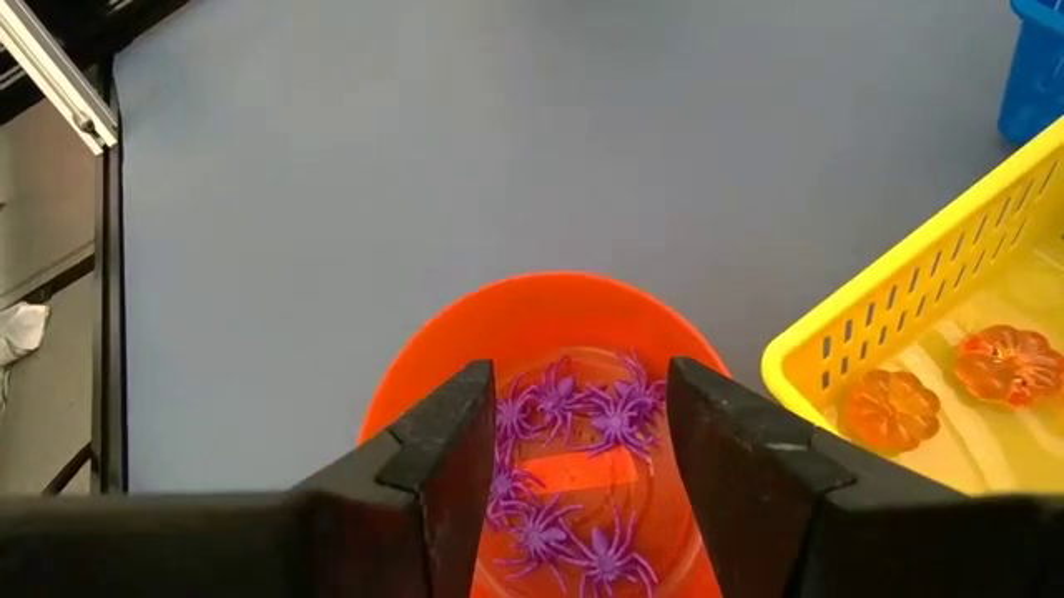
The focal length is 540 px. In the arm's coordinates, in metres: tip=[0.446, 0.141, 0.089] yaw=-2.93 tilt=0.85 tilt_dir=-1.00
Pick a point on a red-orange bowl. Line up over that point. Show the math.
Red-orange bowl: pixel (497, 324)
Going straight down, the gripper lands at: (651, 449)
Error right in the image ≈ -0.044 m
Error up in the image ≈ 0.041 m
Image right, in the arm's axes = (cos(yaw), sin(yaw)) = (cos(-2.93), sin(-2.93)) = (-0.978, -0.210)
Image up, in the arm's axes = (-sin(yaw), cos(yaw)) = (0.210, -0.978)
Move = error right × image right + error up × image up = -0.044 × (-0.978, -0.210) + 0.041 × (0.210, -0.978) = (0.052, -0.031) m
Goal = tip + move = (0.446, 0.141) + (0.052, -0.031) = (0.498, 0.110) m
Length of the move = √(0.052² + (-0.031)²) = 0.061 m
Lined up already (within 0.02 m)? 0.061 ≥ 0.02, so no
